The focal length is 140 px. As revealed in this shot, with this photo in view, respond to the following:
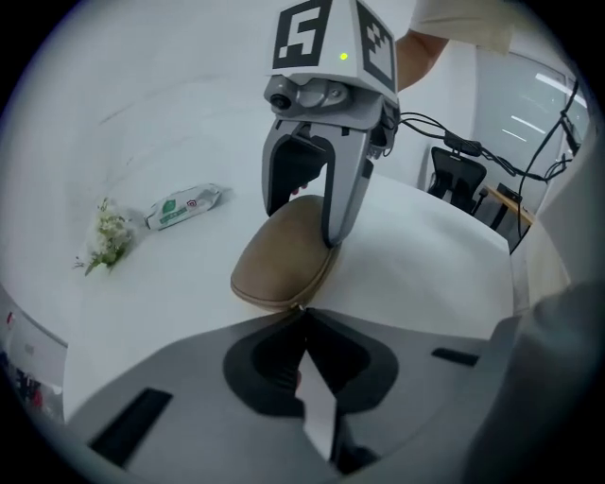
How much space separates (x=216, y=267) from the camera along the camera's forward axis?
0.16 metres

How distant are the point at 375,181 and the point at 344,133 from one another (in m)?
0.36

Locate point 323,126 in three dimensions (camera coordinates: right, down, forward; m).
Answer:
(0.015, -0.085, 0.086)

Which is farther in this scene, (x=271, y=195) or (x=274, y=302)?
(x=271, y=195)

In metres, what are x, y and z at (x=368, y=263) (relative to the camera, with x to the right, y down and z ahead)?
(0.072, 0.023, 0.150)

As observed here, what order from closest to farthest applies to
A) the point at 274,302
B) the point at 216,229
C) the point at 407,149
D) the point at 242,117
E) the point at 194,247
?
1. the point at 274,302
2. the point at 194,247
3. the point at 216,229
4. the point at 242,117
5. the point at 407,149

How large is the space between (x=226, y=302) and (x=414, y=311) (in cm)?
17.9

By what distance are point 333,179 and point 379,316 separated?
117 mm

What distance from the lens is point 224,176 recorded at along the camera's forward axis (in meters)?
0.35

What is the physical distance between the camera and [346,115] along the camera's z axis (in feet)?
0.24

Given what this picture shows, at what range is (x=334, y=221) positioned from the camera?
102 mm

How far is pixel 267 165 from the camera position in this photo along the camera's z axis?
0.444 ft

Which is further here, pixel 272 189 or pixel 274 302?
pixel 272 189

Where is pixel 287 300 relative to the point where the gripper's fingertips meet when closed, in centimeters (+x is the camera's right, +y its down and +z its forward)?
(-2.1, -0.7, 0.0)

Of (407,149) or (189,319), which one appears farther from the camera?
(407,149)

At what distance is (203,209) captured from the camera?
27.8 cm

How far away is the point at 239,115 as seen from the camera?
0.898 feet

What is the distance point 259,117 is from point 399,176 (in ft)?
3.97

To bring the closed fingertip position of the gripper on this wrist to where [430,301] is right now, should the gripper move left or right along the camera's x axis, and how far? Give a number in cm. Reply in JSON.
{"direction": "right", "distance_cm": 11.6}

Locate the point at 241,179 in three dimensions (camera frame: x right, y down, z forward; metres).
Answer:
(-0.181, -0.187, 0.377)

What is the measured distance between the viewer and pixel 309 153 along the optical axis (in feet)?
0.49

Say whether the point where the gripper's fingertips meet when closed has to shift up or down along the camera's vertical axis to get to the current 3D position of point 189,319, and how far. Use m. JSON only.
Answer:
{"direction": "down", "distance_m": 0.024}

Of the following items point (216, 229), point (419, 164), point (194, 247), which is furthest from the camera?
point (419, 164)

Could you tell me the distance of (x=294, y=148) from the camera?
5.23 inches

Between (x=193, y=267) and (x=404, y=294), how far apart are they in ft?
0.81

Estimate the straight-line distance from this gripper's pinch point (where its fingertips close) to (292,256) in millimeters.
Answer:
46

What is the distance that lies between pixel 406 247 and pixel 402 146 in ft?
3.95
